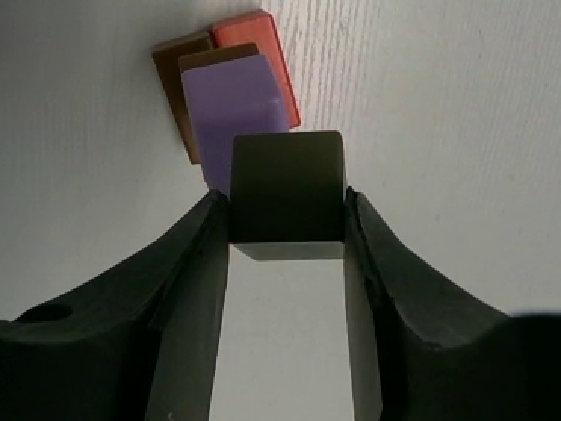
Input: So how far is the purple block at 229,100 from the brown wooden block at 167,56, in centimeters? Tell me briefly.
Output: Around 10.7 cm, point to point.
